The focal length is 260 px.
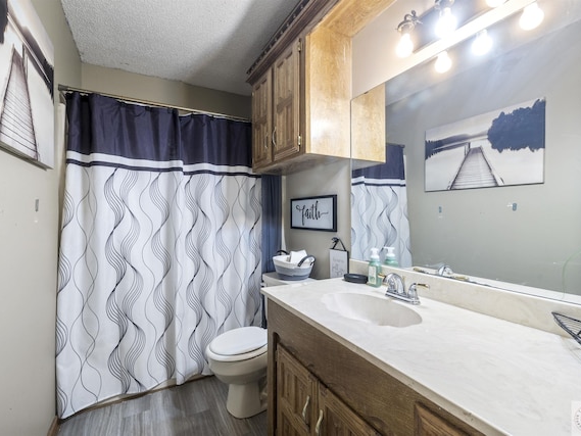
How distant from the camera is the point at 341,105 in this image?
155 cm

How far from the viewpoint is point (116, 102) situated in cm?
175

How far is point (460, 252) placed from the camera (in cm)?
114

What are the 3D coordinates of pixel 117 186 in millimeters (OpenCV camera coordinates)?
(-1173, -214, 1752)

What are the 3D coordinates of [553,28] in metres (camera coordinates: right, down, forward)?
(0.85, -0.62, 0.88)

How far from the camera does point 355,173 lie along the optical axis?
1.62 metres

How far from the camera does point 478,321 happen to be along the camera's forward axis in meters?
0.91

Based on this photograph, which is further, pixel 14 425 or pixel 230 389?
pixel 230 389

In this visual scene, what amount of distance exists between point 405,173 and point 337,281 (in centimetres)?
68

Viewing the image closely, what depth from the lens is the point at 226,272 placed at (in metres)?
2.12

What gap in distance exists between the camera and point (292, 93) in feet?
5.03

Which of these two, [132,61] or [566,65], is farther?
[132,61]

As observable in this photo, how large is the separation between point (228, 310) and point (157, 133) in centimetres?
147

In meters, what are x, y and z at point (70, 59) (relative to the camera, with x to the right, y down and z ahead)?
(-1.46, -1.05, 1.71)

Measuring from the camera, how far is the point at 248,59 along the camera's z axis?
203 centimetres

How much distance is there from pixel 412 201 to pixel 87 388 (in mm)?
2285

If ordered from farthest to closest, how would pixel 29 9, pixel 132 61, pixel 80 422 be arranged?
pixel 132 61
pixel 80 422
pixel 29 9

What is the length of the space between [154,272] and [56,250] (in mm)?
570

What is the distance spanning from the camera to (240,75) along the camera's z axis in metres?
2.23

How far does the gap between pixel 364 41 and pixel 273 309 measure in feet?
5.07

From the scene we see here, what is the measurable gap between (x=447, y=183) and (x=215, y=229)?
1.58 metres

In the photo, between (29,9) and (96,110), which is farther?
(96,110)

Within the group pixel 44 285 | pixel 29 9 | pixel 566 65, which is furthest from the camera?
pixel 44 285
